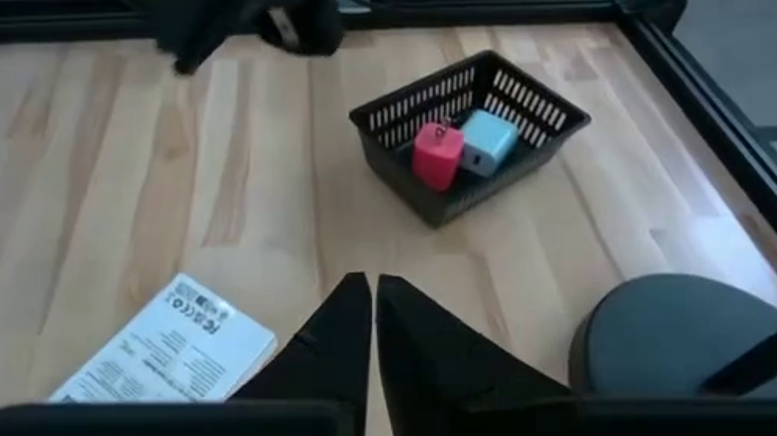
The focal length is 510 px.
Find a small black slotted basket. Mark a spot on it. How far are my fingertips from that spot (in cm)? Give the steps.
Where the fingertips would meet: at (383, 300), depth ≈ 10.9 cm
Small black slotted basket: at (483, 83), depth ≈ 45.0 cm
Ahead = object depth − fingertip depth = 45.0 − 10.9 = 34.1 cm
Right of the fingertips ≈ 12.2 cm
Down from the fingertips ≈ -13.4 cm
Straight-line distance = √(ahead² + right² + down²) = √(34.1² + 12.2² + (-13.4)²) = 38.6 cm
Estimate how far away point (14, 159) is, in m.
0.430
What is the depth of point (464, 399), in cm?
6.0
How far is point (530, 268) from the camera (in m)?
0.363
